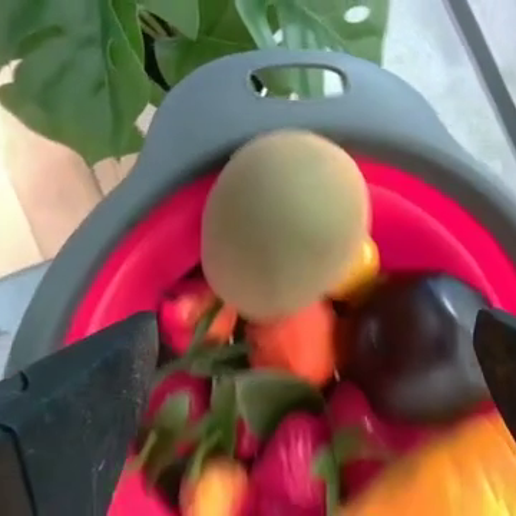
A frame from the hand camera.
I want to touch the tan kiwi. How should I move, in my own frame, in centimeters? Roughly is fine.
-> Left 1 centimetre / up 2 centimetres / forward 3 centimetres
